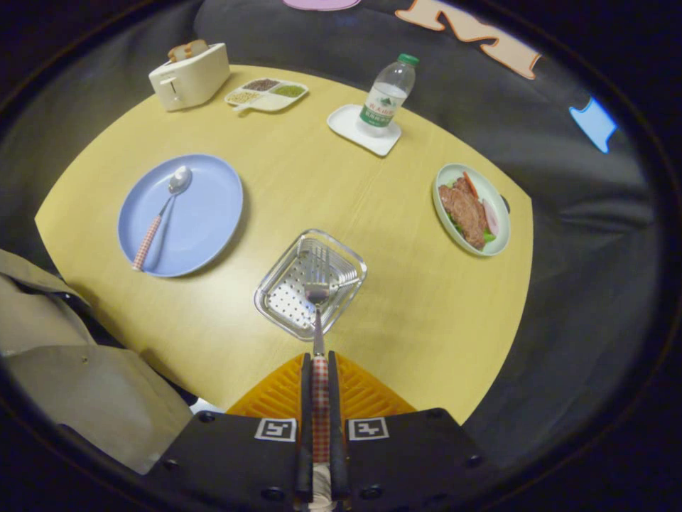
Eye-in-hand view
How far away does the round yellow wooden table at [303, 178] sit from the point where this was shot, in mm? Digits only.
353
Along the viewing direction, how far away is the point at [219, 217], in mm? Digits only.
298
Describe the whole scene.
A gripper holds a fork with a checked handle over a metal tray with a perforated bottom. Around it are a blue plate with a spoon, a toaster with bread, a divided dish of small foods, a bottle on a white tray, and a bowl of what looks like meat with vegetables. Dark fabric surrounds the area, with some colourful letter shapes on it.
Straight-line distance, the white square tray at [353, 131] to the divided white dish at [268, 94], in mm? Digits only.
222
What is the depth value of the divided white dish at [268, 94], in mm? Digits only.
374
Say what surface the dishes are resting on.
They are on a light yellow, wood-look table with a rounded edge.
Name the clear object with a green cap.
It is a plastic water bottle.
